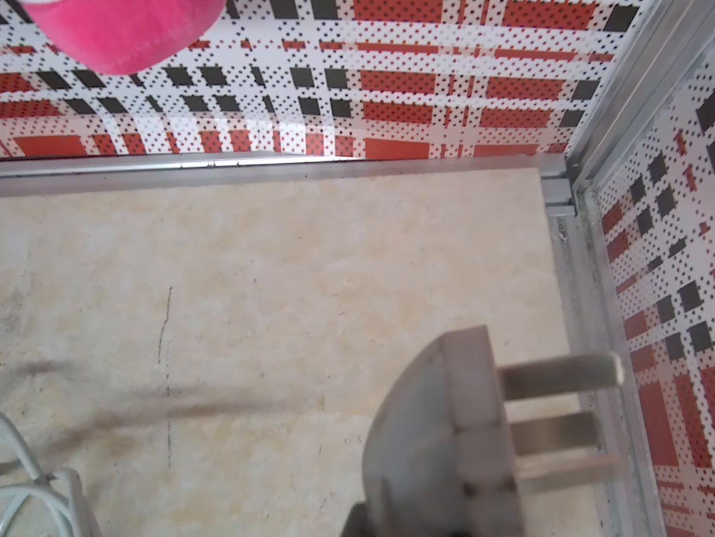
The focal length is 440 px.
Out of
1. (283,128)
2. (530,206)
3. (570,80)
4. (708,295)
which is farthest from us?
(283,128)

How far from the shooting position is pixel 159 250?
44.0 cm

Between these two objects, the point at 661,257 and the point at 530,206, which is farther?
the point at 530,206

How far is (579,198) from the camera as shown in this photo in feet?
1.469

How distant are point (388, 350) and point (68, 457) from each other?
27.4cm

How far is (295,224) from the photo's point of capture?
43.8 cm

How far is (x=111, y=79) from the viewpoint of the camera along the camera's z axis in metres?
0.433

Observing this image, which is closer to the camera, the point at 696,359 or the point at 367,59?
the point at 696,359

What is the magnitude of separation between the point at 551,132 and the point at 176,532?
1.556ft

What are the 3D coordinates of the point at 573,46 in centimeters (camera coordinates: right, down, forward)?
(18.0, -17.1, 35.2)

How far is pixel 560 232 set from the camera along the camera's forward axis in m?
0.427

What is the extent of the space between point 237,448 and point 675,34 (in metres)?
0.451

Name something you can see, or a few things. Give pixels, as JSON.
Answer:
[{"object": "plug", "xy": [439, 436]}]

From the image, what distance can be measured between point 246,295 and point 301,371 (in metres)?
0.085

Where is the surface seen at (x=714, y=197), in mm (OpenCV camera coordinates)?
(260, -48, 293)

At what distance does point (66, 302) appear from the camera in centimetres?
42.9

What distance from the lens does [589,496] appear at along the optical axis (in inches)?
12.89

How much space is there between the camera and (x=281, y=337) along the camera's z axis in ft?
1.308
